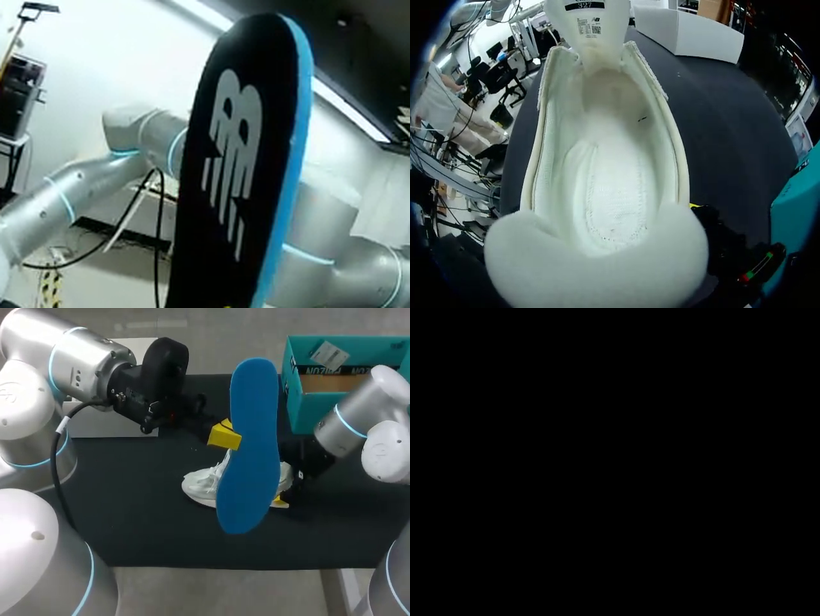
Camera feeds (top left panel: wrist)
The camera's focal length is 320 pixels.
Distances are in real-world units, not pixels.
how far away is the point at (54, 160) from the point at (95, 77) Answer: 0.90 m
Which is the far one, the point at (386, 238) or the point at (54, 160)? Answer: the point at (386, 238)
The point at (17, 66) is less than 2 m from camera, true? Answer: no
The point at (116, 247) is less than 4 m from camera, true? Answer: yes
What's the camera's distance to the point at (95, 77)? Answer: 2.94 m
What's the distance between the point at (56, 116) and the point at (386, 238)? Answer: 4.80 m
